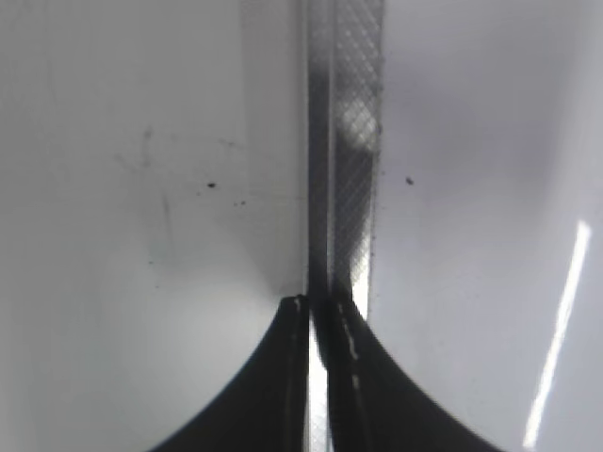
<question>If I drew a straight line from the spot at pixel (552, 118) to the spot at pixel (473, 135), how long would it be in centimeters?</question>
<answer>1.8 centimeters.</answer>
<question>Give me the depth of the spot at pixel (24, 104).
[A] 5.9 centimeters
[B] 10.2 centimeters</question>
<answer>B</answer>
<question>how much further is the spot at pixel (470, 284) than the spot at pixel (11, 18) from the cam
[A] 4.9 centimeters
[B] 1.8 centimeters
[C] 3.0 centimeters</question>
<answer>C</answer>
<question>how about the spot at pixel (50, 183), is it farther than 6 centimeters from the camera
[A] No
[B] Yes</question>
<answer>B</answer>
<question>What's the depth of the spot at pixel (352, 241) in this frame?
[A] 18.1 centimeters
[B] 11.8 centimeters</question>
<answer>B</answer>
<question>Distance of the spot at pixel (552, 118) from the lens?
[A] 6.4 centimeters
[B] 10.9 centimeters</question>
<answer>B</answer>
<question>I'd like the distance from the camera to the spot at pixel (473, 135).
[A] 11.0 centimeters
[B] 25.2 centimeters
[C] 16.7 centimeters</question>
<answer>A</answer>
